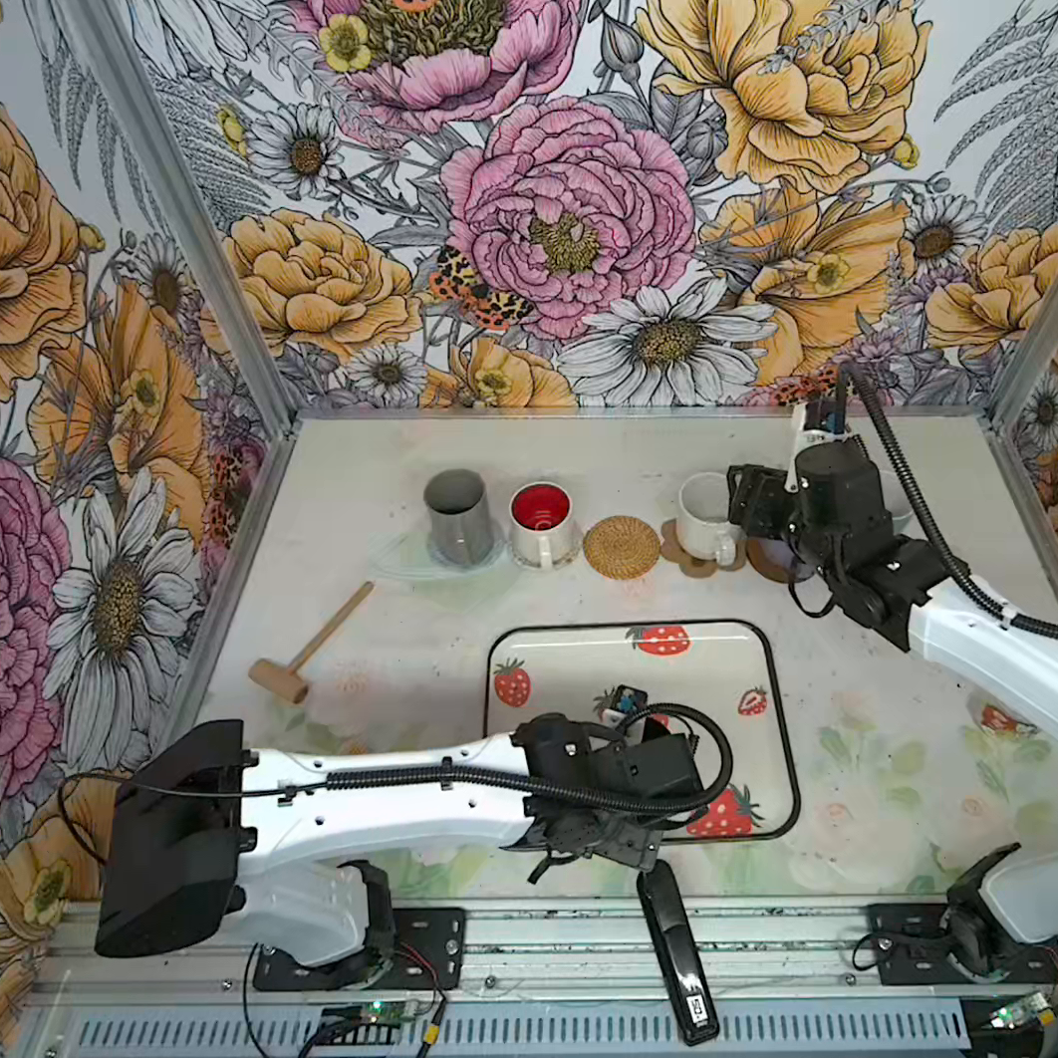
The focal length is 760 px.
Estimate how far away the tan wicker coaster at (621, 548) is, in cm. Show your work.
Edge pixels: (595, 522), (647, 574)
Physical size ≈ 10.8 cm
Apparent size = √((647 - 595)² + (574 - 522)²) = 74 px
Depth = focal length × physical size / apparent size = 760 × 10.8 / 74 = 110.9 cm
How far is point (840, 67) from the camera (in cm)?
89.0
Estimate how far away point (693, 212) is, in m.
1.02
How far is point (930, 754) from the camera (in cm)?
87.9
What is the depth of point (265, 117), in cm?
92.1
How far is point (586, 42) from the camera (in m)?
0.86
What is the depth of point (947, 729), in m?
0.90
